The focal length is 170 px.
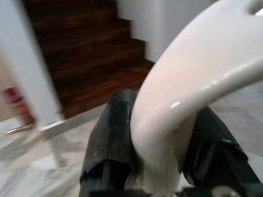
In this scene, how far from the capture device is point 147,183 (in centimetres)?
6.8

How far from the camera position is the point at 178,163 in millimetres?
65

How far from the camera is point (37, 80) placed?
0.919 metres

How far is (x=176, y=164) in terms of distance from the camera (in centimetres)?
6.5

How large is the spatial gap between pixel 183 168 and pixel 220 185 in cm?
1.5

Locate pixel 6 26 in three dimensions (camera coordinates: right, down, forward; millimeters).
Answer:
(-595, -340, 795)

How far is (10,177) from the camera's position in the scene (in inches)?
35.56

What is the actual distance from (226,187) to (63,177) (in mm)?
974

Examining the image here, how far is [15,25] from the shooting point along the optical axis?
2.638 ft

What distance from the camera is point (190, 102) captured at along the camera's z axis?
6.3cm

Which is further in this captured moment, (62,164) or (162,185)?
(62,164)

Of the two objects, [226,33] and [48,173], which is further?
[48,173]

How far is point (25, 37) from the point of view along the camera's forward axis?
32.61 inches

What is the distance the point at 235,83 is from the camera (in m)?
0.056

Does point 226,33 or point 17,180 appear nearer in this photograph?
point 226,33

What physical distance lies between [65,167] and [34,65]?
1.896ft

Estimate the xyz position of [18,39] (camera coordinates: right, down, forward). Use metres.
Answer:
(-0.560, -0.285, 0.822)

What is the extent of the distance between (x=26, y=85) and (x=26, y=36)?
259mm

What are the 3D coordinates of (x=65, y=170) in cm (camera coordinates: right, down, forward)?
(-36.0, 39.5, 90.3)

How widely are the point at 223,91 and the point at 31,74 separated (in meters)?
1.019

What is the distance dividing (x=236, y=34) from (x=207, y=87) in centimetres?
2.2
